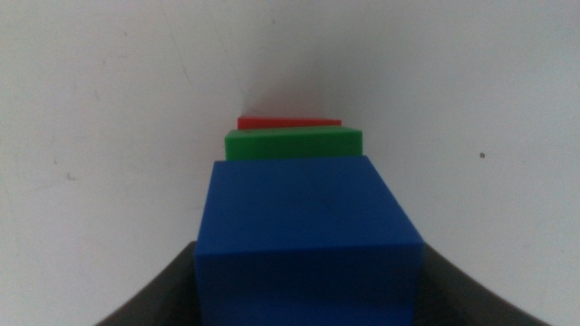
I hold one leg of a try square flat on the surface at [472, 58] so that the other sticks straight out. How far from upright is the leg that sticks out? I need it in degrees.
approx. 0 degrees
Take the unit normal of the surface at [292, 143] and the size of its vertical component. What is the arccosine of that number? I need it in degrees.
approx. 43 degrees
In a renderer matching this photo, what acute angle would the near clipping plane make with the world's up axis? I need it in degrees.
approx. 80 degrees
